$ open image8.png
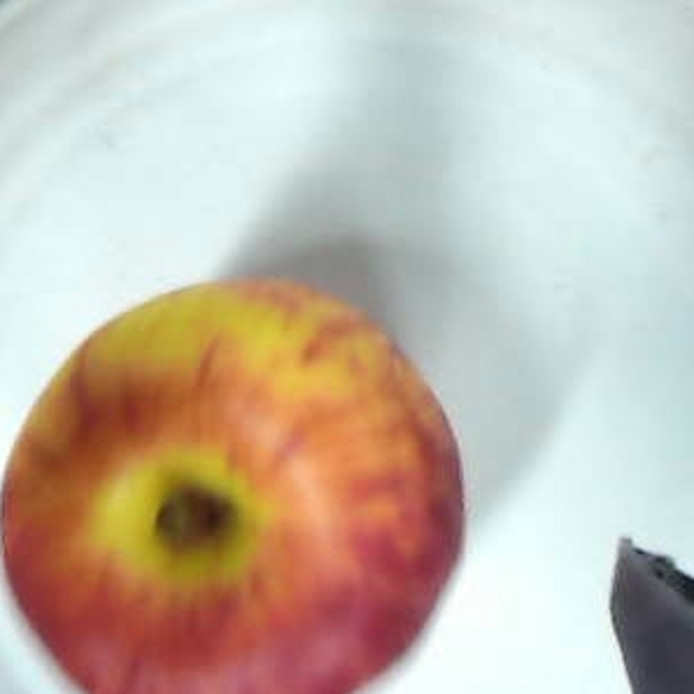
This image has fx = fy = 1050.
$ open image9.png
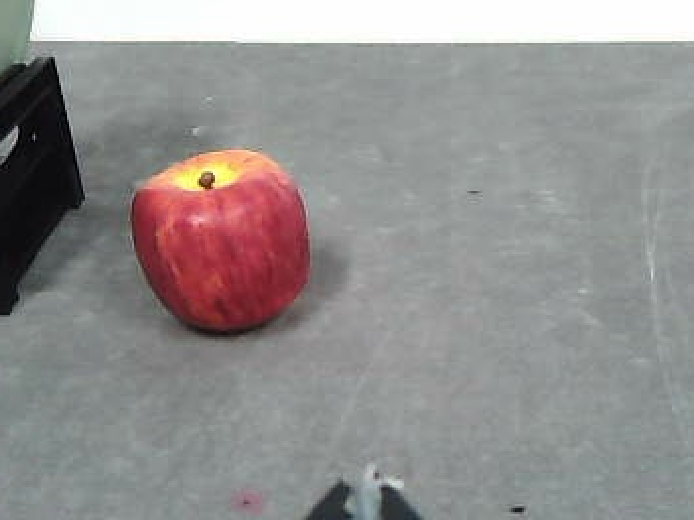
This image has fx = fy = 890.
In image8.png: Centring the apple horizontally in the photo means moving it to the right.
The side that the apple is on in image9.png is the left.
